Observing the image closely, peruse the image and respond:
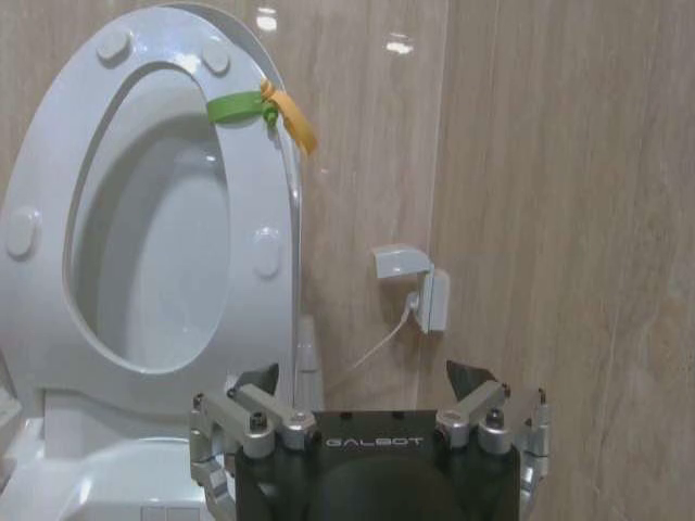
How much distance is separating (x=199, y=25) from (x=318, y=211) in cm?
43.2

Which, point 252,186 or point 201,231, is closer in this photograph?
point 252,186

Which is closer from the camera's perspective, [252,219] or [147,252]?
[252,219]

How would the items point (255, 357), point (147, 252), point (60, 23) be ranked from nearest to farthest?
1. point (255, 357)
2. point (147, 252)
3. point (60, 23)

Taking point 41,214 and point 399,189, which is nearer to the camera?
point 41,214

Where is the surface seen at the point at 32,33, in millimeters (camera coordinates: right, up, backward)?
(-695, 381, -765)

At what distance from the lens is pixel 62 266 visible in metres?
0.424

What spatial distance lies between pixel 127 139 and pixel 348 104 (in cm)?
47.1

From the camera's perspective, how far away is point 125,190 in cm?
49.3

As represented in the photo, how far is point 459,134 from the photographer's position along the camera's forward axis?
71.5 cm

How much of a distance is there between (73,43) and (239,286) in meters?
0.697

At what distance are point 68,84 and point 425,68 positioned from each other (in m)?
0.672

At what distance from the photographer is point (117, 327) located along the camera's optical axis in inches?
20.24

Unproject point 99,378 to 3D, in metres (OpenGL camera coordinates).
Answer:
(-0.331, -0.111, -0.460)

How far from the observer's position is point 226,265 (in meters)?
0.534

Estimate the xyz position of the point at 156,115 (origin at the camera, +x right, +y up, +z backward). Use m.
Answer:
(-0.272, 0.159, -0.491)

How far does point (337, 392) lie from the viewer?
88.0cm

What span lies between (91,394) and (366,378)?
57.4 cm

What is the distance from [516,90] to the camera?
526 millimetres

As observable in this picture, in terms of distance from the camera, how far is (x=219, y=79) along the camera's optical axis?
0.436 metres

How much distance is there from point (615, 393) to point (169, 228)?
575mm

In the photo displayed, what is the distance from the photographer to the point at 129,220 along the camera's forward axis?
507 mm

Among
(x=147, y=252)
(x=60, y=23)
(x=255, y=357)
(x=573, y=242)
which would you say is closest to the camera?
(x=573, y=242)
